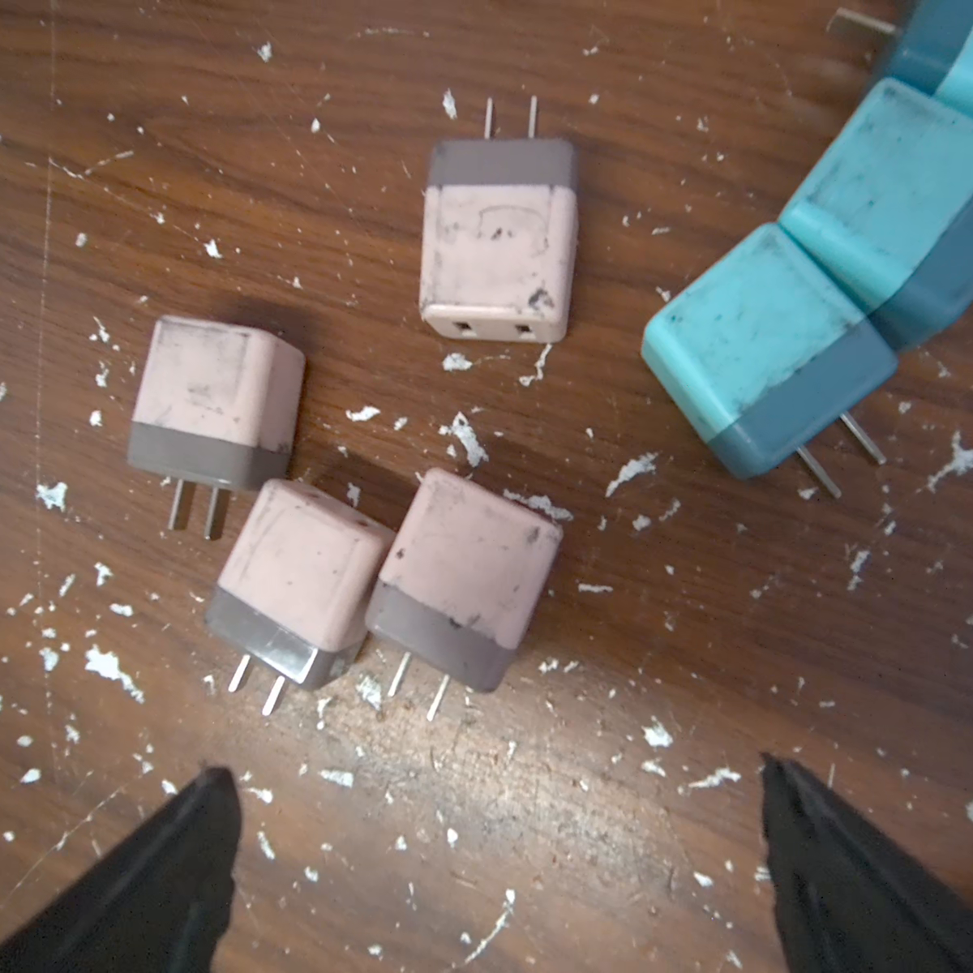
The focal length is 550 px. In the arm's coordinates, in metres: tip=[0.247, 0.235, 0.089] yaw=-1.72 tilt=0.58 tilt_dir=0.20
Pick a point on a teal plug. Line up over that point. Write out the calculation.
Teal plug: pixel (762, 349)
Where the gripper would land: (532, 688)
Gap right in the picture ≈ 0.059 m
Gap up in the picture ≈ 0.085 m
Picture right, in the arm's axes = (cos(yaw), sin(yaw)) = (cos(-1.72), sin(-1.72)) = (-0.149, -0.989)
Picture up, in the arm's axes = (-sin(yaw), cos(yaw)) = (0.989, -0.149)
Move = gap right × picture right + gap up × picture up = 0.059 × (-0.149, -0.989) + 0.085 × (0.989, -0.149) = (0.075, -0.071) m
Target = tip + move = (0.247, 0.235) + (0.075, -0.071) = (0.322, 0.164) m
Length of the move = √(0.075² + (-0.071)²) = 0.103 m
Lined up to begin with (within 0.02 m)? 0.103 ≥ 0.02, so no
